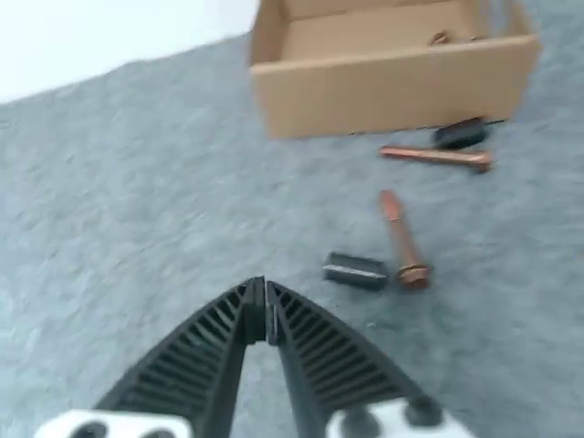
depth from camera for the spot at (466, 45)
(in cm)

It's 26.8 centimetres away.

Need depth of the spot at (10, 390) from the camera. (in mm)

Depth: 253 millimetres.

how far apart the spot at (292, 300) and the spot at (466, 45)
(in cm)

Roughly 23.3 centimetres in a straight line.

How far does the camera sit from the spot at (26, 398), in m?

Its depth is about 0.249 metres.

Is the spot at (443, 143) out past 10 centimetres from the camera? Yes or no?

Yes

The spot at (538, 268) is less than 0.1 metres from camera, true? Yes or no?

No

